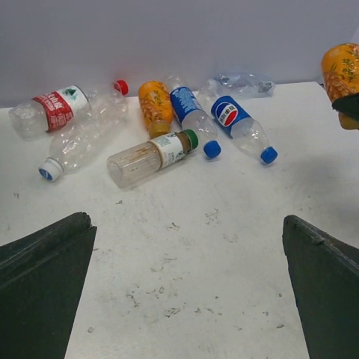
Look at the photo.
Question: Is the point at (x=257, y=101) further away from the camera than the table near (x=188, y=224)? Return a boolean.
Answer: true

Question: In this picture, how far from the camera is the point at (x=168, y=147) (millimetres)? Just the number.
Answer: 560

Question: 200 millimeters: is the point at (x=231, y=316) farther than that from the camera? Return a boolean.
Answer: true

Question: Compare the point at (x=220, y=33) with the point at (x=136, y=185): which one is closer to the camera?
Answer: point at (x=136, y=185)

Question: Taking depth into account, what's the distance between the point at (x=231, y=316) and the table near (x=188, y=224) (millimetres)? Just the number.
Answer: 154

